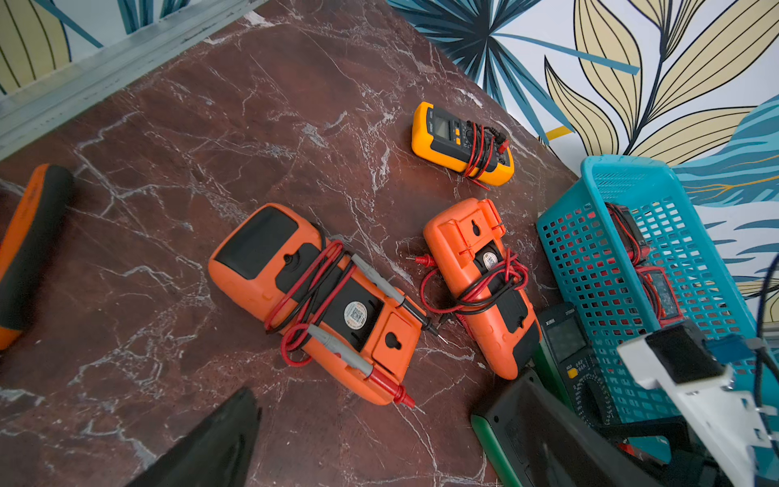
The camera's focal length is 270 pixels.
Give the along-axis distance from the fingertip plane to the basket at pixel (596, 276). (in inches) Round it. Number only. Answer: 8
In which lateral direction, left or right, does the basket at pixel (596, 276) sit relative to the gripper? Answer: right
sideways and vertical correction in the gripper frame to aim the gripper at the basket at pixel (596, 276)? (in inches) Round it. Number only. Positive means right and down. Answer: [10, 4]
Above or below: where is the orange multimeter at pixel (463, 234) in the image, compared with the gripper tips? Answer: above
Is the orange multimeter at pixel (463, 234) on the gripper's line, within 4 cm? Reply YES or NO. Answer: NO
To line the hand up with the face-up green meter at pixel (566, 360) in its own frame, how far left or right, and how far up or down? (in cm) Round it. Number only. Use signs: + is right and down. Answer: [21, 17]
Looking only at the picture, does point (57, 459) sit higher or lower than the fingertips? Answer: lower
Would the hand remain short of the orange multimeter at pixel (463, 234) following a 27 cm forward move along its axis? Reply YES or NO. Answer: NO
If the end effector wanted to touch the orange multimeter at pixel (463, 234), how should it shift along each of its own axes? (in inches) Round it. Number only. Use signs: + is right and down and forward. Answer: [3, 1, 7]
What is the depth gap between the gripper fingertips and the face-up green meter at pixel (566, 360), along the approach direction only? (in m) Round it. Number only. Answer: 0.16
